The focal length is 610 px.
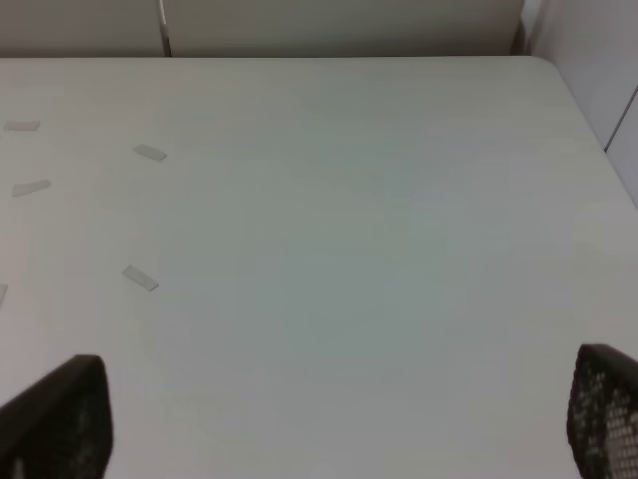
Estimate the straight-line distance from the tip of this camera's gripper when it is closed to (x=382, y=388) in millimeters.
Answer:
287

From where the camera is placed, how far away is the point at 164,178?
541 millimetres

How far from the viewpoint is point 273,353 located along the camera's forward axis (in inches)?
16.37

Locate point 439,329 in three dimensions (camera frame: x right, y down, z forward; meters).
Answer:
(0.084, 0.063, 0.432)

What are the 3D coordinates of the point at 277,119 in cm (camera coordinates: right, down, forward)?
(-4.3, -12.1, 60.9)

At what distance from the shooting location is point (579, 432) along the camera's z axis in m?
0.125

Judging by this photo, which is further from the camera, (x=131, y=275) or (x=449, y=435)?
(x=131, y=275)

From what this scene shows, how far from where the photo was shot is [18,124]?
58.9cm

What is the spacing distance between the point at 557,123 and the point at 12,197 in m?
0.514

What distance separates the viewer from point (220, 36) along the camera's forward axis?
694 mm

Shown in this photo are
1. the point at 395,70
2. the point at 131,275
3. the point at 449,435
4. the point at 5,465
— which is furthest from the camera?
the point at 395,70

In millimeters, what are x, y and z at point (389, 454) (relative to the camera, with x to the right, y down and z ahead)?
(41, 128, 366)

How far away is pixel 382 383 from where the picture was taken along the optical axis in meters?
0.400

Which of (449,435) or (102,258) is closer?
(449,435)

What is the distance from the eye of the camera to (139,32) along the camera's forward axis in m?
0.683

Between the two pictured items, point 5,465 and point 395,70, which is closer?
point 5,465

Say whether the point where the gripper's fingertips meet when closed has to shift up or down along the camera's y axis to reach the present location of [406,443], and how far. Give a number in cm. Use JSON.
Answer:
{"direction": "down", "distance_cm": 9.3}

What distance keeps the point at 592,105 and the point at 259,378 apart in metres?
0.443

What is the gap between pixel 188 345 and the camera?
1.376ft

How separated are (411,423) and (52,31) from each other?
57.3cm

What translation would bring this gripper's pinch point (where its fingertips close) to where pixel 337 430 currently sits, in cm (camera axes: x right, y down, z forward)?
(0.8, 8.7, 25.6)

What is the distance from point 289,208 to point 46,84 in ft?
1.036

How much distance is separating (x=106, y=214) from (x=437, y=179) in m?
0.289

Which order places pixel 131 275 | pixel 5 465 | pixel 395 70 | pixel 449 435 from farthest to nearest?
pixel 395 70, pixel 131 275, pixel 449 435, pixel 5 465

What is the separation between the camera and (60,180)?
0.535 meters

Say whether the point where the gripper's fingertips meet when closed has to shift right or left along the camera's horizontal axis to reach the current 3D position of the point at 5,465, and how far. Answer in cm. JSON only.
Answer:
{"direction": "left", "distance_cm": 4.9}

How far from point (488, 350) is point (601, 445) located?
313mm
